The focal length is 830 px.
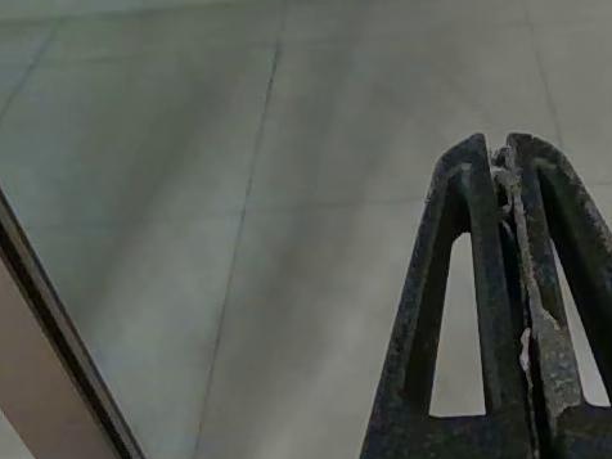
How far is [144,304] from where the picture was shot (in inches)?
56.72

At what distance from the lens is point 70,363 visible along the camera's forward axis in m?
0.767

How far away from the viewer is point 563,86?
1.619 meters

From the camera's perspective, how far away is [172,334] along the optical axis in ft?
4.555

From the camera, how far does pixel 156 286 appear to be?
1.462m

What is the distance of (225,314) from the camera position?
1.395 meters

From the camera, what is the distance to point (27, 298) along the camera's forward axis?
0.703 m

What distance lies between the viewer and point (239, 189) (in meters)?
1.587

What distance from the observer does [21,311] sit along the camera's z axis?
0.708 meters
